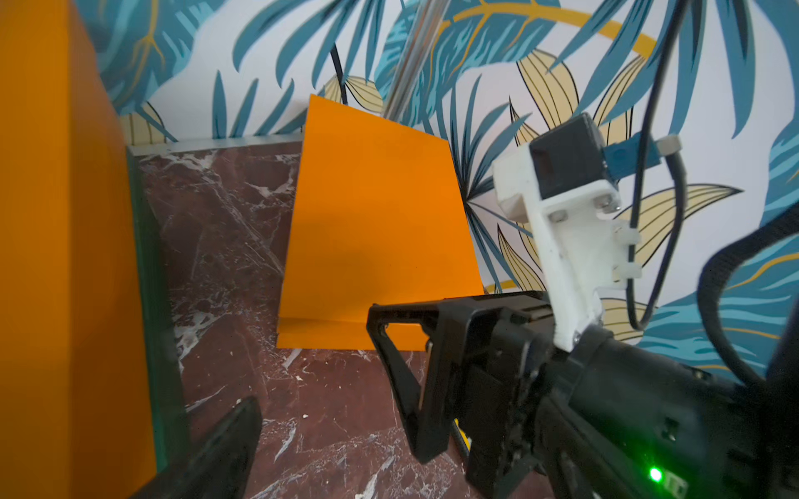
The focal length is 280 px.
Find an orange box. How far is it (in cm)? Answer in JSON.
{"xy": [381, 246], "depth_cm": 34.5}
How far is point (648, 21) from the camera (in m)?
0.31
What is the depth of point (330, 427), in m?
0.34
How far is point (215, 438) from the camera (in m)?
0.07
